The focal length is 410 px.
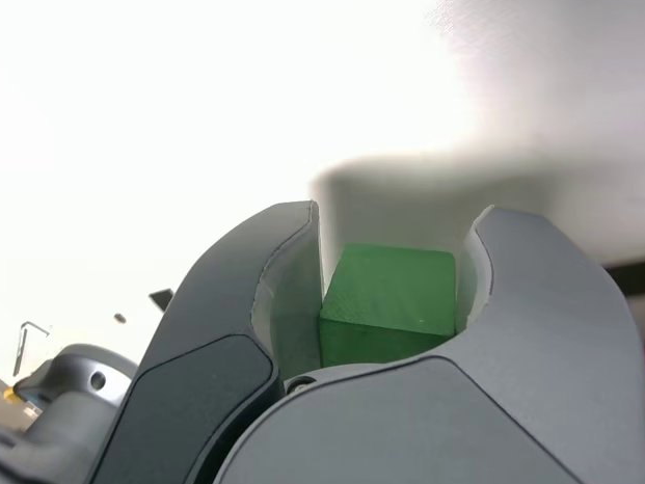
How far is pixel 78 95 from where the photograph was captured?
16.7 centimetres

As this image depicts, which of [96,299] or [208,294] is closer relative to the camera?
[208,294]

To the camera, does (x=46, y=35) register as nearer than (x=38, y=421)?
Yes

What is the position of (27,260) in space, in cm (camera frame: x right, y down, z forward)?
(-18.6, 1.1, 25.0)

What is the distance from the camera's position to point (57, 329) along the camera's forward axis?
292 mm

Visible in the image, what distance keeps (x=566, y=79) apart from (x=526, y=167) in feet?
0.09

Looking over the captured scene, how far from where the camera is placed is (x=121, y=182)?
189 mm

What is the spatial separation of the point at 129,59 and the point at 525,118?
142mm

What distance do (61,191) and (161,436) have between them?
0.621 feet

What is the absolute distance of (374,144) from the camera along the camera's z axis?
14.4 centimetres

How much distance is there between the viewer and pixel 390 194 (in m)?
0.15

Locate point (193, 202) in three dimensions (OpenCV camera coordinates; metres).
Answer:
(-0.059, -0.018, 0.183)

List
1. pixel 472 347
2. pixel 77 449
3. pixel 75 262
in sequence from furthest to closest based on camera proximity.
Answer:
pixel 77 449, pixel 75 262, pixel 472 347

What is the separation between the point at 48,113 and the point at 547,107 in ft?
0.65

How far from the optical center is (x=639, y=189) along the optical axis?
12.9 centimetres

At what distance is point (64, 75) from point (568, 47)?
0.596ft

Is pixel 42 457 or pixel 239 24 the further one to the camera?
pixel 42 457

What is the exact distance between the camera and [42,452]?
248 mm

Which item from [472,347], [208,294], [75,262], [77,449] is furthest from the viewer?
[77,449]

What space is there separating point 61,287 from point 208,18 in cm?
20.7

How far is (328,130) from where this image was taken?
0.15 m

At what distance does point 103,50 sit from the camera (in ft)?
0.50

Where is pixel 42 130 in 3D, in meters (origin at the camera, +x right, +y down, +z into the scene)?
(-0.130, -0.052, 0.184)
